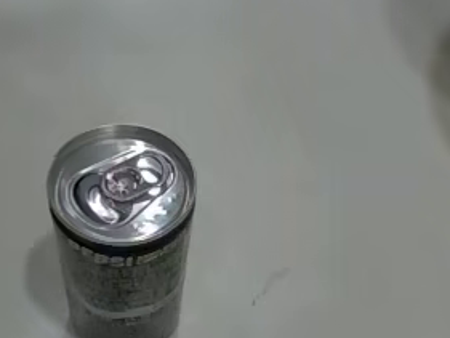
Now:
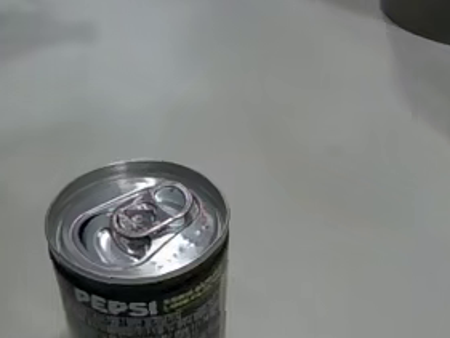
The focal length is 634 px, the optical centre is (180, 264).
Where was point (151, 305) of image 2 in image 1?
[127, 259]
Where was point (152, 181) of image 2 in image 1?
[137, 146]
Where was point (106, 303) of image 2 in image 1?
[93, 254]
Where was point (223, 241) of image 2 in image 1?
[189, 210]
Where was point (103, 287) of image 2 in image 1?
[91, 244]
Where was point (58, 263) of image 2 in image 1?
[56, 217]
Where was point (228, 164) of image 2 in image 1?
[211, 75]
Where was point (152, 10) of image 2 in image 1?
out of view
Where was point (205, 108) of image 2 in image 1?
[197, 7]
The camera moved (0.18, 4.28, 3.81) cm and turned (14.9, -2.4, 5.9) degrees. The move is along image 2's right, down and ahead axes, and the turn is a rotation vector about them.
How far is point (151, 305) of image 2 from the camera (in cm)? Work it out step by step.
In image 1: (127, 259)
Lens distortion: small
Without the rotation = (127, 259) rotated by (-14.9, 2.4, -5.9) degrees = (161, 431)
Parallax in y = 431 - 305 = 126 px
Pixels from centre = 431 - 264 = 167 px
Depth = (focal length · move down - pixels from centre · move ahead) / parallax = (634 · 4.28 - 167 · 3.81) / 126 = (2713.52 - 636.27) / 126 = 2077.25 / 126 = 16.5 cm
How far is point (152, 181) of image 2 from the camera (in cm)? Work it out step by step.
In image 1: (137, 146)
Lens distortion: small
Without the rotation = (137, 146) rotated by (-14.9, 2.4, -5.9) degrees = (161, 316)
Parallax in y = 316 - 181 = 135 px
Pixels from centre = 316 - 264 = 52 px
Depth = (focal length · move down - pixels from centre · move ahead) / parallax = (634 · 4.28 - 52 · 3.81) / 135 = (2713.52 - 198.12) / 135 = 2515.4 / 135 = 18.6 cm
